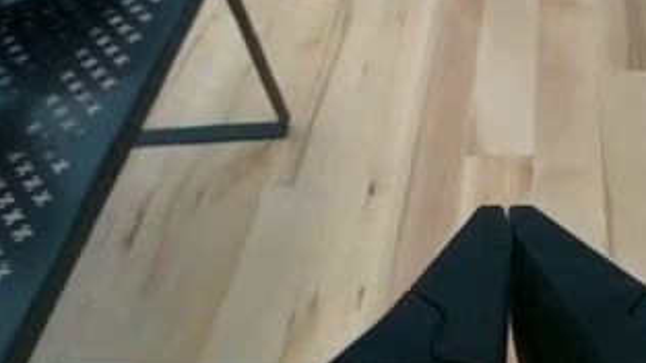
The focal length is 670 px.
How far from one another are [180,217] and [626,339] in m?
0.422

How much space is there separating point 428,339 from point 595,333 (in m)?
0.016

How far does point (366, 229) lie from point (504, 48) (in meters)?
0.184

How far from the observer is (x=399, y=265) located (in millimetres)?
394

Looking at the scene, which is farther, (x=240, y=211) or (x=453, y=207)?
(x=240, y=211)

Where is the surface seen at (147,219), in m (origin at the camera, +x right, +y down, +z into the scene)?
(-0.112, 0.024, 0.473)

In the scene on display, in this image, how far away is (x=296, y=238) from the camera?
1.404 ft

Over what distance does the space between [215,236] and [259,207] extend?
0.105ft

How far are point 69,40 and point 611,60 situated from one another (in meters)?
0.345

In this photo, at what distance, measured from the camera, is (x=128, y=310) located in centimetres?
42.9

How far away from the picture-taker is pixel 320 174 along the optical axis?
1.498ft

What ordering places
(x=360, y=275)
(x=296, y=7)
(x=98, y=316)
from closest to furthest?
1. (x=360, y=275)
2. (x=98, y=316)
3. (x=296, y=7)

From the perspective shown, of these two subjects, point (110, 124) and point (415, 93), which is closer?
point (110, 124)

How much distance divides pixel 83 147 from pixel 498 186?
0.237 meters

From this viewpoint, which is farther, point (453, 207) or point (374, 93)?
point (374, 93)

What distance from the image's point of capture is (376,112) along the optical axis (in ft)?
1.573

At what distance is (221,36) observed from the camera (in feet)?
1.931

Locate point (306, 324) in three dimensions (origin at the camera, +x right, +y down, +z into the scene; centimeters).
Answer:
(-0.7, 7.9, 38.8)

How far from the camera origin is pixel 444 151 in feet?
1.441

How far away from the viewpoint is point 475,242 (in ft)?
0.290

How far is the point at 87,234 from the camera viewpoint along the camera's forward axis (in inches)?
10.67

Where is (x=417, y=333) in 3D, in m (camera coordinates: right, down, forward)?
(0.009, 0.015, 0.066)

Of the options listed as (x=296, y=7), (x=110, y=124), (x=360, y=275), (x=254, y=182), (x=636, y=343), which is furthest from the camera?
(x=296, y=7)
